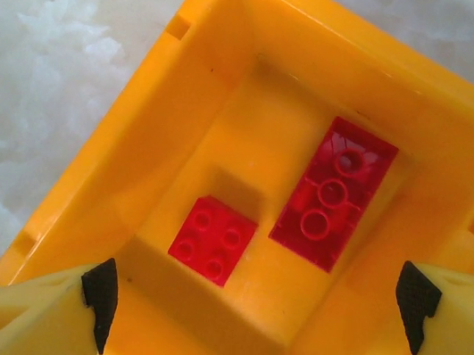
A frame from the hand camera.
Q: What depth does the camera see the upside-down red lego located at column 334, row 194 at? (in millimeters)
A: 159
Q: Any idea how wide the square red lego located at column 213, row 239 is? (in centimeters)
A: 3.1
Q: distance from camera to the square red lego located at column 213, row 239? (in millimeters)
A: 165
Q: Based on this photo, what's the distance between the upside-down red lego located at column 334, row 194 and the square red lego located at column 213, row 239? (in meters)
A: 0.060
